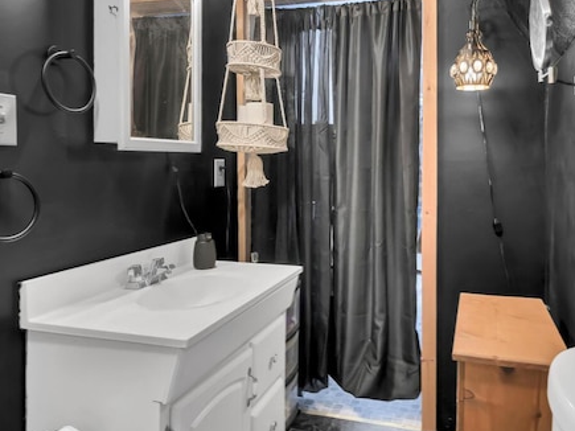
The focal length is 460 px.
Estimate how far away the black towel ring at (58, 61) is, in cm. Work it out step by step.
Endpoints: (67, 49), (67, 114)
Real size ~ 18.9 cm
Size in the image = 114 - 49 = 65 px
Depth = focal length * real size / size in the image = 460 * 18.9 / 65 = 133.8 cm
